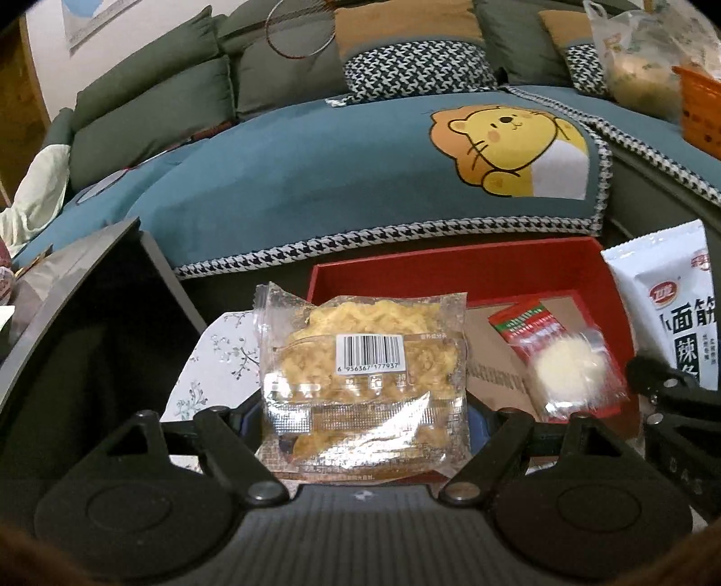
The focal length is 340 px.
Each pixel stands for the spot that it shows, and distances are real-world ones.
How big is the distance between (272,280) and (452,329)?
0.373m

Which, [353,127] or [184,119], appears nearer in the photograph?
[353,127]

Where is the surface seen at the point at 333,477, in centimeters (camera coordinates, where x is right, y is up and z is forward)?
(-1.1, -6.1, 11.6)

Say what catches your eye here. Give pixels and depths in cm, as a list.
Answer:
- floral cloth [216,365]: 34.4 cm
- dark cabinet [81,325]: 31.2 cm
- red box [451,271]: 31.3 cm
- red-topped wrapper [563,361]: 21.1 cm

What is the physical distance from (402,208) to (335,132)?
14.2cm

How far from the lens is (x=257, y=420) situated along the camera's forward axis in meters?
0.115

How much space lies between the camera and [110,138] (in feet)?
2.777

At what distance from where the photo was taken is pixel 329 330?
0.463 feet

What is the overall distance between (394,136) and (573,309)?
0.980ft

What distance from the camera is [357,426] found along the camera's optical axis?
0.402ft

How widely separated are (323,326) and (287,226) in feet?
1.076

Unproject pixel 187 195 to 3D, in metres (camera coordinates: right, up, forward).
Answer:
(-0.260, 0.175, 0.427)

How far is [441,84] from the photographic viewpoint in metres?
0.591

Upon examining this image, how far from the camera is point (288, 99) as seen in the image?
0.799 metres

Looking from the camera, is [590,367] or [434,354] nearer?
[434,354]

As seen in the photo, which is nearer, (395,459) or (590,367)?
(395,459)

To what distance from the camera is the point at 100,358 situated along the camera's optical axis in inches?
14.47

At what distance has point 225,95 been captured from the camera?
0.871 metres
